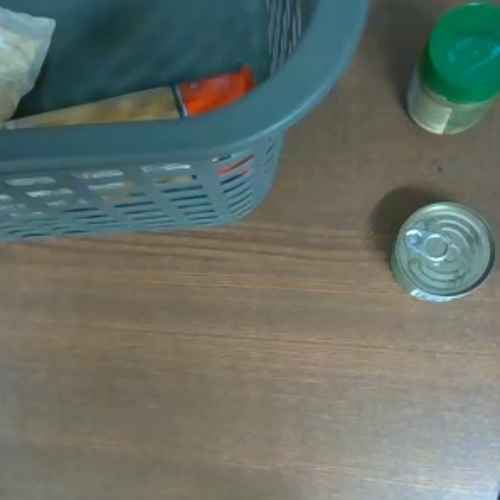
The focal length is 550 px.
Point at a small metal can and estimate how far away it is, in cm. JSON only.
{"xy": [443, 251], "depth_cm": 42.9}
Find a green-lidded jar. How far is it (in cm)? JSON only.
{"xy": [473, 53], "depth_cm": 38.9}
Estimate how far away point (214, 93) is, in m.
0.441
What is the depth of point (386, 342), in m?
0.456
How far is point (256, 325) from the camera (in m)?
0.472
